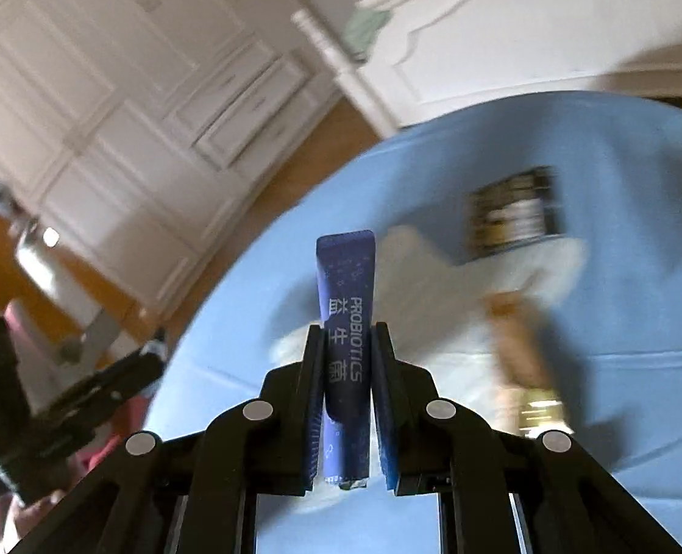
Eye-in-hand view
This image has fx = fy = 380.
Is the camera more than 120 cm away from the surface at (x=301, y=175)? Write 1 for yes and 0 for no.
1
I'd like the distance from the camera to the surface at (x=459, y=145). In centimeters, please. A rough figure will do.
Roughly 30 cm from the viewpoint.
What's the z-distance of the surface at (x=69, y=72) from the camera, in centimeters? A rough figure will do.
The surface at (x=69, y=72) sits about 142 cm away.
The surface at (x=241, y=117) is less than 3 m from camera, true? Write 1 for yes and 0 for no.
1
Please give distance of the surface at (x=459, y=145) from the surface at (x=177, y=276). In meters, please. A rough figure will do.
The distance is about 2.05 m.
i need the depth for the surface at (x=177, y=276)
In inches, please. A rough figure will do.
It's about 81 in away.
